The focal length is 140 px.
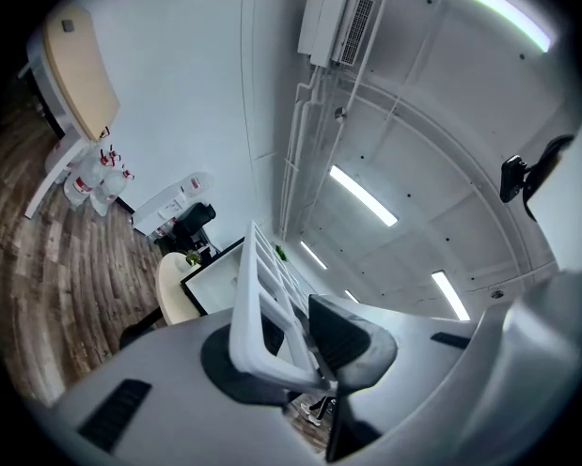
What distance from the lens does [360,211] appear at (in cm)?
318.4

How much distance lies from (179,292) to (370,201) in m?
2.203

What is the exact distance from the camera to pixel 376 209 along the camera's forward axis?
5.860 ft

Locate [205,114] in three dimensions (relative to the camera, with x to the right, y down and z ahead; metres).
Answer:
(-1.090, -1.496, 1.318)

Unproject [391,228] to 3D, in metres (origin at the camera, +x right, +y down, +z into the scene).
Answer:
(2.202, -0.085, 2.724)

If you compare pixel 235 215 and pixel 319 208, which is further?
pixel 319 208

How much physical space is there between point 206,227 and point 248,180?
139.8 cm

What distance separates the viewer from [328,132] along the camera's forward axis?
7.737 ft

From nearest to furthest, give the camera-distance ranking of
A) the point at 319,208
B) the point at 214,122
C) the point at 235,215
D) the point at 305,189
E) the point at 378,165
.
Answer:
1. the point at 214,122
2. the point at 378,165
3. the point at 235,215
4. the point at 305,189
5. the point at 319,208

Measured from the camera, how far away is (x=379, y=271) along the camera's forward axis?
3844 millimetres

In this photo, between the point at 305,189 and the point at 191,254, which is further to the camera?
the point at 305,189

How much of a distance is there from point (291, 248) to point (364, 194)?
14.713ft

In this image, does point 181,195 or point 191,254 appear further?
point 181,195

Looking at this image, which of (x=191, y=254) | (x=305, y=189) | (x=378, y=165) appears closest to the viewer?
(x=191, y=254)

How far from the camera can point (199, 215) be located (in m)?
2.338

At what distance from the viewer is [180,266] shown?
30.26 inches

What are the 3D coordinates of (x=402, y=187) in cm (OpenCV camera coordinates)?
(193.9, -78.8, 201.6)

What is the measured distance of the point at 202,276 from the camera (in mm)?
723

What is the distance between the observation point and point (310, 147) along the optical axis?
2.766 metres

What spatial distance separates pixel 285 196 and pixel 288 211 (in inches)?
22.08

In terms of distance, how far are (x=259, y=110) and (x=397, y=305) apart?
21.088 ft

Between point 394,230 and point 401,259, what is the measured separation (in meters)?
0.876

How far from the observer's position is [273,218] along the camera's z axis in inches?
194.59
